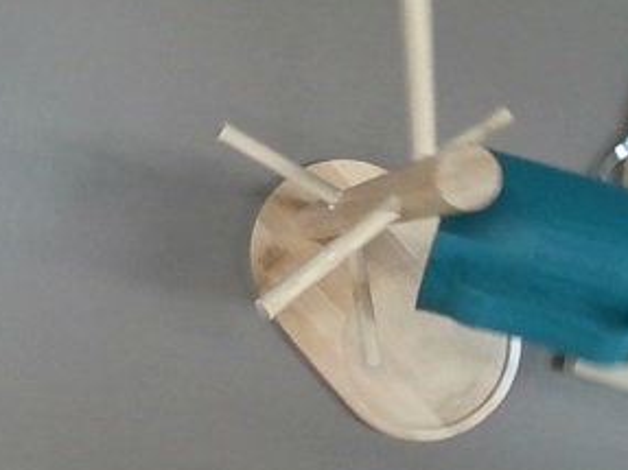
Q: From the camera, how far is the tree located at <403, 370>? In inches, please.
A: 23.7
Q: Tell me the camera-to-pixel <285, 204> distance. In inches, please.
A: 23.3
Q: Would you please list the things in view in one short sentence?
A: There is a wooden stand with pegs, a teal object beside it, and parts of other items at the right edge.
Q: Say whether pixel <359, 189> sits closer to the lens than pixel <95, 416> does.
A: Yes
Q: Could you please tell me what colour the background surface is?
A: Plain grey
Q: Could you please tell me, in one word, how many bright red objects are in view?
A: None
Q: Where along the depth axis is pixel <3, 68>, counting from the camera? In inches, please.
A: 22.2
